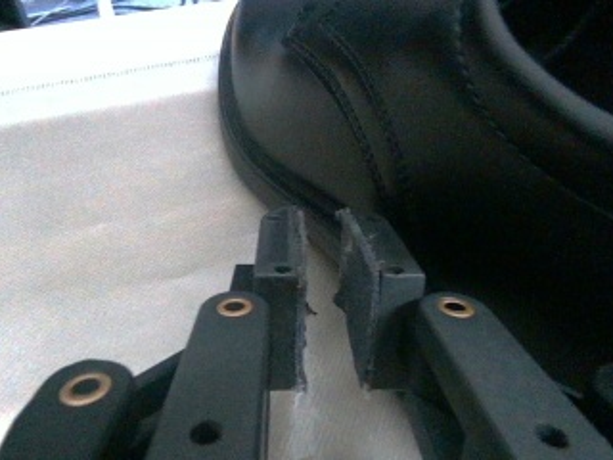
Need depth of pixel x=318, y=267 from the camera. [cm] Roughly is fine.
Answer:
~13 cm
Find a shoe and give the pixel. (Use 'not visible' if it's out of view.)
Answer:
x=451, y=144
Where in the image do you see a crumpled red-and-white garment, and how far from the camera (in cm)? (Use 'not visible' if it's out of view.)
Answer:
not visible
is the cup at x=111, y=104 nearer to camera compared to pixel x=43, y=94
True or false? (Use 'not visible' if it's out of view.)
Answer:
not visible
